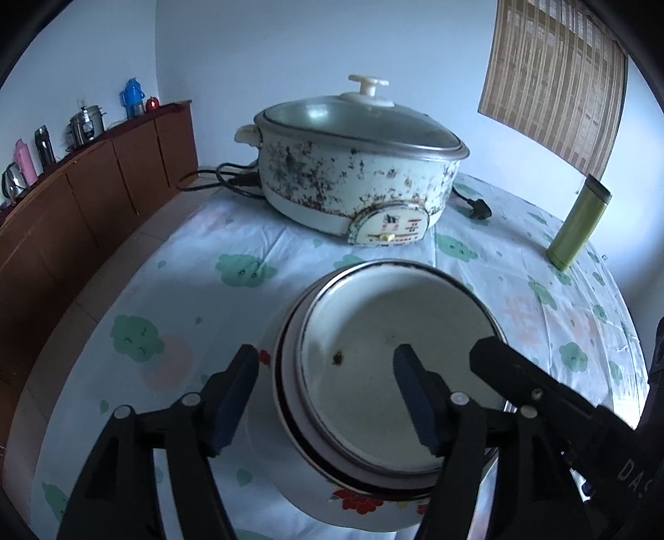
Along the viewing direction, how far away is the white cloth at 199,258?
Approximately 254 millimetres
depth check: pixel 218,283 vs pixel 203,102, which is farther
Pixel 203,102
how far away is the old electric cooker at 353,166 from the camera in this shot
Approximately 212 millimetres
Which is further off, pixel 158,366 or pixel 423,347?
Pixel 158,366
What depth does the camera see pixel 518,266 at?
Approximately 294 millimetres
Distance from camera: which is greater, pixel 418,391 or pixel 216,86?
Pixel 216,86
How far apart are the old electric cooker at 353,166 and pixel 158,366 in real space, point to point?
Approximately 242 millimetres
